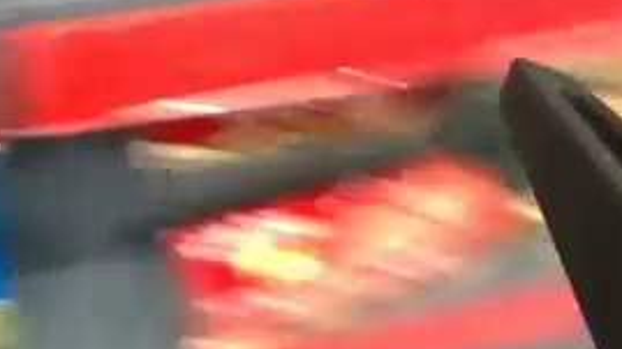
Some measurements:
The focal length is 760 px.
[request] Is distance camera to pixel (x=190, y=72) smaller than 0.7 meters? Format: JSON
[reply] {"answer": true}
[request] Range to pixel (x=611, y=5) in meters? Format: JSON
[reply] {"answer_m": 0.337}
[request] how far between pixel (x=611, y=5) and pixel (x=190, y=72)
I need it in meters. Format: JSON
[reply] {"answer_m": 0.179}
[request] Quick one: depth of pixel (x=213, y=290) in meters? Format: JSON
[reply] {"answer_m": 0.534}
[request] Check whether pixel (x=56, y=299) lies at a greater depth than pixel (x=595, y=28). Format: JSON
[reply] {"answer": true}
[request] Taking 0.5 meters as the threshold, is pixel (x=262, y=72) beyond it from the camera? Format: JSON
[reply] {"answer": false}
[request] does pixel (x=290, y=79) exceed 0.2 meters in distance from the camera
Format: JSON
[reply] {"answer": true}
